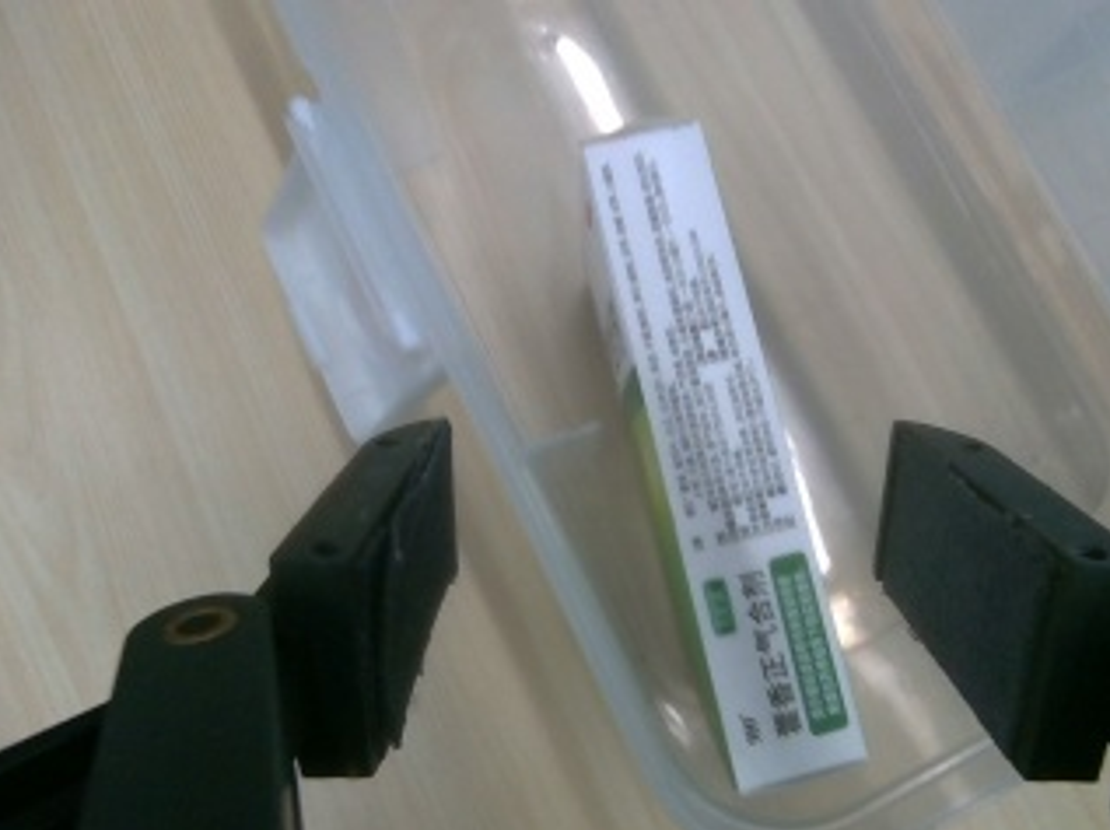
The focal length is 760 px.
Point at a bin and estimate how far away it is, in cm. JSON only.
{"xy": [453, 351], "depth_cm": 15.8}
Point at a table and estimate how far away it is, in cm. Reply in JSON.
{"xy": [50, 278], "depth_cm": 26.1}
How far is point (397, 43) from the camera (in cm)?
27.4
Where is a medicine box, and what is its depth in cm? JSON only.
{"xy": [716, 488], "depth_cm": 15.7}
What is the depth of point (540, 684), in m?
0.247
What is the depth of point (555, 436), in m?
0.257
